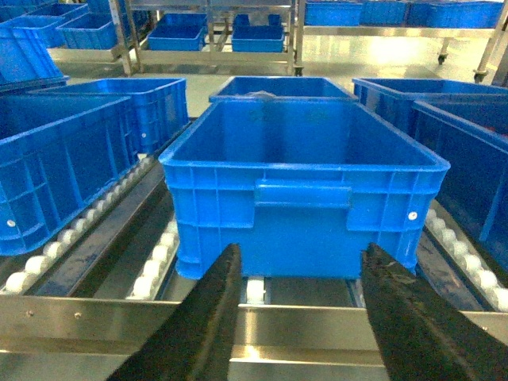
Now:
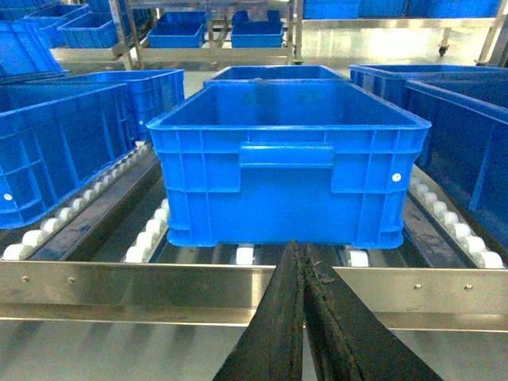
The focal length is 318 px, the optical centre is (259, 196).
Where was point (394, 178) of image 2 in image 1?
[411, 217]
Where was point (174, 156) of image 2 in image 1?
[187, 192]
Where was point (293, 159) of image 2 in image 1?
[310, 198]
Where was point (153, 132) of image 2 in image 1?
[165, 167]
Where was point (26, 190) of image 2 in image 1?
[30, 215]
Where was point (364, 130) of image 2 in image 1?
[383, 171]
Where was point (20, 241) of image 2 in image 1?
[23, 269]
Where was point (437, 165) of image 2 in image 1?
[445, 189]
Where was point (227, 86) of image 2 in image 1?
[233, 103]
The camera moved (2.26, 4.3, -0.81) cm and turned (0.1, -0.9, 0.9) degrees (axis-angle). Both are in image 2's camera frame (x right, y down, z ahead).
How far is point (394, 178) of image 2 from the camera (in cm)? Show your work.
Match in image 1: (411, 217)
Lens distortion: small
Corrected for the turn = (411, 217) rotated by (-0.1, 0.9, -0.9) degrees = (418, 215)
Parallax in y = 215 - 178 = 37 px
Pixels from centre = 215 - 196 = 19 px
Depth = (focal length * move down - pixels from centre * move ahead) / parallax = (318 * 4.3 - 19 * (-0.81)) / 37 = (1367.4 - (-15.39)) / 37 = 1382.79 / 37 = 37.4 cm
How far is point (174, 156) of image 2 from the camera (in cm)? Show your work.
Match in image 1: (187, 192)
Lens distortion: small
Corrected for the turn = (187, 192) rotated by (-0.1, 0.9, -0.9) degrees = (192, 194)
Parallax in y = 194 - 156 = 38 px
Pixels from centre = 194 - 196 = -2 px
Depth = (focal length * move down - pixels from centre * move ahead) / parallax = (318 * 4.3 - (-2) * (-0.81)) / 38 = (1367.4 - 1.62) / 38 = 1365.78 / 38 = 35.9 cm
